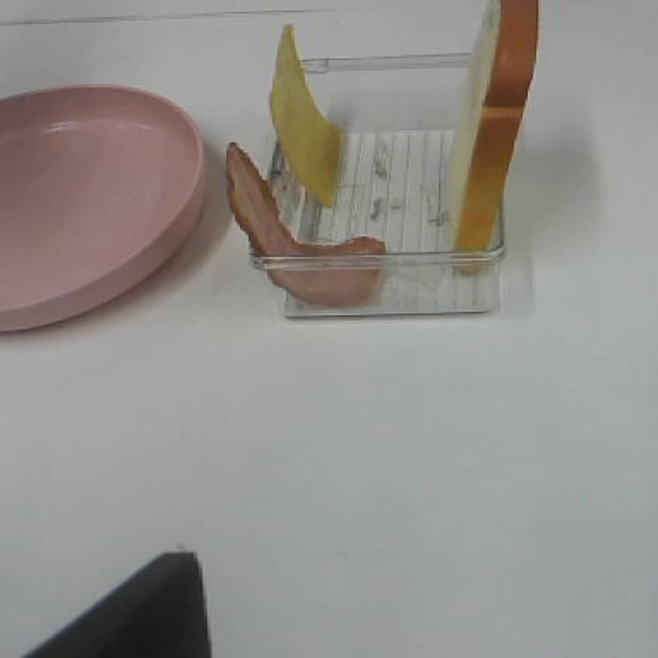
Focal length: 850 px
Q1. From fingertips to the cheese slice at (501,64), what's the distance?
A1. The fingertips are 13.4 inches from the cheese slice at (501,64).

